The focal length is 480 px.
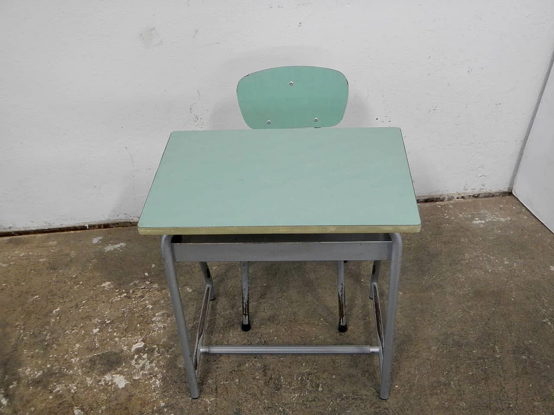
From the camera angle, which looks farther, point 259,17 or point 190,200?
point 259,17

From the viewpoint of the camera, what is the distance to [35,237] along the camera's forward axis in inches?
101

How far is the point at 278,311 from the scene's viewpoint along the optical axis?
6.70ft

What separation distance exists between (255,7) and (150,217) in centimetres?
117

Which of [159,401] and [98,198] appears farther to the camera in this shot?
[98,198]

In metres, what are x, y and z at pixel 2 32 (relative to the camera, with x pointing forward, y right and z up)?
(2.00, -1.16, 0.74)

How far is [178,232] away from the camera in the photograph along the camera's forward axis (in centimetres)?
125

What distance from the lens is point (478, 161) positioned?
2.57 metres

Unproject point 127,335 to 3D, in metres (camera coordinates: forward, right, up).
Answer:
(1.96, -0.61, -0.53)

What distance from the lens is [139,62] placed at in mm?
2119

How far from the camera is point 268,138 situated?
1.64 meters

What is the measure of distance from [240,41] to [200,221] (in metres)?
1.14

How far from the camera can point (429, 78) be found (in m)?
2.26

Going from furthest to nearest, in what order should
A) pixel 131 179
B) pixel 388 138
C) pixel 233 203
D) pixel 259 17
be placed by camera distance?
pixel 131 179
pixel 259 17
pixel 388 138
pixel 233 203

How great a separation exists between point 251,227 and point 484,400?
109cm

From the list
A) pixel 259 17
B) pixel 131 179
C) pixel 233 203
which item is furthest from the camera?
pixel 131 179

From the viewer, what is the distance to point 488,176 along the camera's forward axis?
263cm

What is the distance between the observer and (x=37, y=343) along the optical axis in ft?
6.34

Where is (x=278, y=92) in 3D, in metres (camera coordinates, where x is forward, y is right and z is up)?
(1.81, 0.01, 0.44)

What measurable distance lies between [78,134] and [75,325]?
35.8 inches

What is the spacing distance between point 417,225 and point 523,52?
59.7 inches

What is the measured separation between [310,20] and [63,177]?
4.74 ft

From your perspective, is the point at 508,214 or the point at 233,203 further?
the point at 508,214
